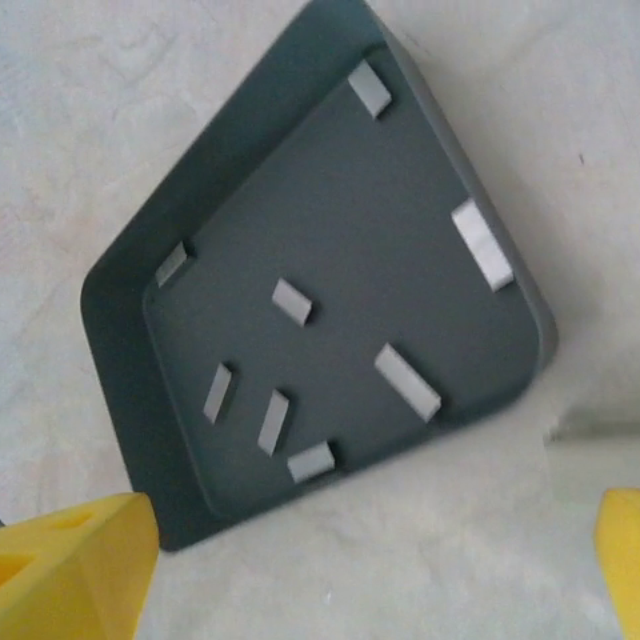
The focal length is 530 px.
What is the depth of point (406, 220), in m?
0.239
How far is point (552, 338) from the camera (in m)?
0.195
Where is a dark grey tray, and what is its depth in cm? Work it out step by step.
Position in the image: (316, 194)
Edges: (207, 126), (371, 462)
Apparent size = √((371 − 207)² + (462 − 126)²) = 374 px
Real size ≈ 18.7 cm
Distance from the camera = focal length × real size / apparent size = 530 × 18.7 / 374 = 26.5 cm
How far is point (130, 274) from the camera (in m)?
0.350
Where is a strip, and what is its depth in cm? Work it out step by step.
Position in the image: (391, 366)
Edges: (380, 354), (435, 411)
Apparent size = √((435 − 380)² + (411 − 354)²) = 79 px
Real size ≈ 3.8 cm
Distance from the camera = focal length × real size / apparent size = 530 × 3.8 / 79 = 25.5 cm
